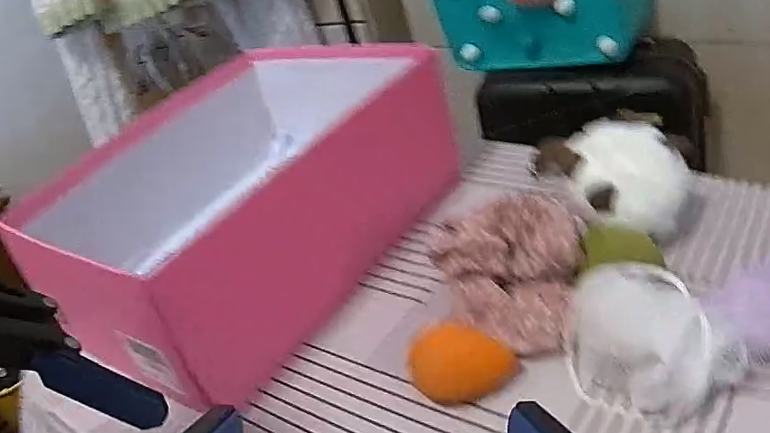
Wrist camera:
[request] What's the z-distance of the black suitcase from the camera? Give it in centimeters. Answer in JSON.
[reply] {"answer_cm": 90.0}
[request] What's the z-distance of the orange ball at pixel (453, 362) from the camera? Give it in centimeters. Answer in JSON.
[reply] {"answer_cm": 33.5}
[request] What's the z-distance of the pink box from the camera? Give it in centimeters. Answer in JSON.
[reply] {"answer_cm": 34.6}
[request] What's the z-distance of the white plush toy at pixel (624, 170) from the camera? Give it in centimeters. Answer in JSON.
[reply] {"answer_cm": 38.2}
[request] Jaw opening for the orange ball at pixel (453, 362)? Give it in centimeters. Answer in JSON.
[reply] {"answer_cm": 5.0}
